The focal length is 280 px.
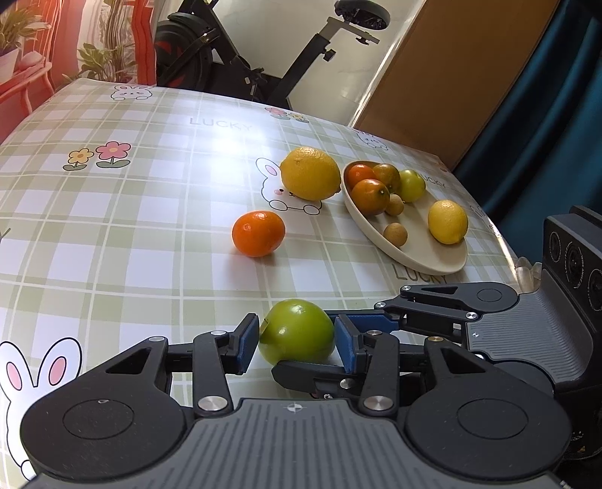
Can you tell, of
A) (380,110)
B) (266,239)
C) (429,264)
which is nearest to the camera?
(266,239)

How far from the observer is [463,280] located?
12.36 inches

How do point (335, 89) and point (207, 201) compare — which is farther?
point (335, 89)

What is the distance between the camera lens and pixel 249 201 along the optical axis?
261 millimetres

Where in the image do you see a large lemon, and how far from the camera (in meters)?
[310, 173], 0.259 meters

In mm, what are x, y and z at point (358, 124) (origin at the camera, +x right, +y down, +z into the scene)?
(161, -346, 695)

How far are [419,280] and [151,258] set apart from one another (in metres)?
0.255

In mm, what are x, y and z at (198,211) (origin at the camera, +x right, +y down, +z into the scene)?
(-85, -35, 228)

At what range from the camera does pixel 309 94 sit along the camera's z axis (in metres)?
1.149

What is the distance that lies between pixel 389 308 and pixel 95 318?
19.4 cm

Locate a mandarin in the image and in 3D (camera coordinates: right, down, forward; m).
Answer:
[259,233], at (-0.029, -0.014, 0.202)

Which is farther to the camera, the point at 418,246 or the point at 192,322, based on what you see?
the point at 418,246

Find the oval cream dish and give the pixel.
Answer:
(421, 260)

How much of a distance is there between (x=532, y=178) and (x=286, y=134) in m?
0.594

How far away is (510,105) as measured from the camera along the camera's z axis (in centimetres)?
49.2

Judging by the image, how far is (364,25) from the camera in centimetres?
71.7

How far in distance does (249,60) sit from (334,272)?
1285 millimetres

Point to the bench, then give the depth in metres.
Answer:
(151, 226), 0.200 metres

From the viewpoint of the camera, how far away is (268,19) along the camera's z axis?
0.953 metres

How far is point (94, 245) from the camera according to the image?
0.550ft

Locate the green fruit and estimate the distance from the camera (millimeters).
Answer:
[297, 331], 135 millimeters

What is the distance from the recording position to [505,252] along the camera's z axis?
43.5 centimetres
